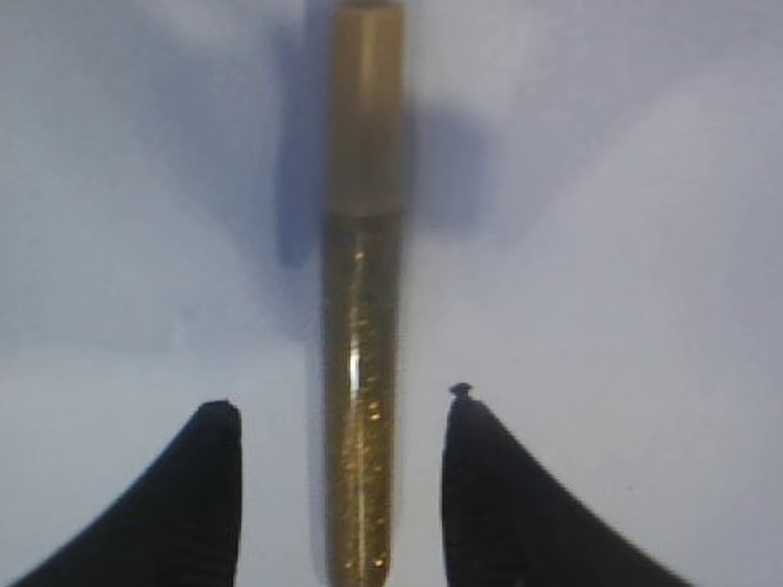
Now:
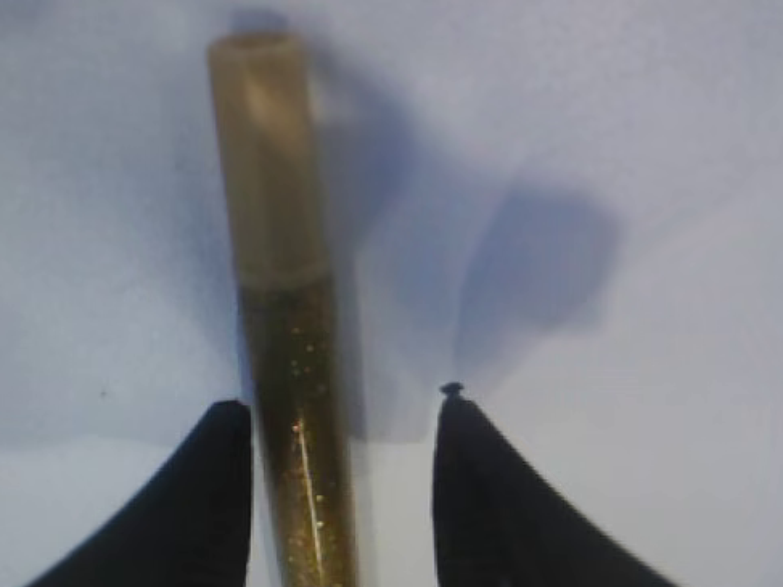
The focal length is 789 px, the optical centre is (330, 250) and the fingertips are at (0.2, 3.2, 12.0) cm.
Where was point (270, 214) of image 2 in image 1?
[361, 154]
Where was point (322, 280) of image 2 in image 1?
[395, 211]
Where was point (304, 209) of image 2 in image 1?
[388, 151]
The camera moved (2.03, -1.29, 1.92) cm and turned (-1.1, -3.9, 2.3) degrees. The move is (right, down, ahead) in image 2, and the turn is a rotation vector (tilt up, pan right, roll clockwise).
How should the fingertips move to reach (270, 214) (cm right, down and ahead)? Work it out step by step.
In image 1: (361, 154)
Lens distortion: small
Without the rotation = (361, 154) rotated by (1.1, 3.9, -2.3) degrees = (411, 136)
Disparity in x = 411 - 270 = 141 px
Pixels from centre = 411 - 330 = 81 px
Depth = (focal length × move right - pixels from centre × move ahead) / disparity = (789 × 2.03 - 81 × 1.92) / 141 = (1601.67 - 155.52) / 141 = 1446.15 / 141 = 10.3 cm
Right of the camera = (x - centre x) × depth / focal length = (270 - 330) × 10.3 / 789 = -0.8 cm
Down from the camera = (y - centre y) × depth / focal length = (214 - 250) × 10.3 / 789 = -0.5 cm
Offset = (right, down, depth) - fingertips = (-0.8, -0.5, 10.3) - (0.2, 3.2, 12.0) = (-1.0, -3.7, -1.7) cm
Between the fingers? no
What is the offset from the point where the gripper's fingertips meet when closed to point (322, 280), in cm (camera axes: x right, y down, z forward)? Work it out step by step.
In image 1: (395, 211)
Lens distortion: small
Without the rotation = (395, 211) rotated by (1.1, 3.9, -2.3) degrees = (448, 192)
Disparity in x = 448 - 322 = 126 px
Pixels from centre = 448 - 330 = 118 px
Depth = (focal length × move right - pixels from centre × move ahead) / disparity = (789 × 2.03 - 118 × 1.92) / 126 = (1601.67 - 226.56) / 126 = 1375.11 / 126 = 10.9 cm
Right of the camera = (x - centre x) × depth / focal length = (322 - 330) × 10.9 / 789 = -0.1 cm
Down from the camera = (y - centre y) × depth / focal length = (280 - 250) × 10.9 / 789 = 0.4 cm
Offset = (right, down, depth) - fingertips = (-0.1, 0.4, 10.9) - (0.2, 3.2, 12.0) = (-0.3, -2.8, -1.1) cm
Between the fingers? no
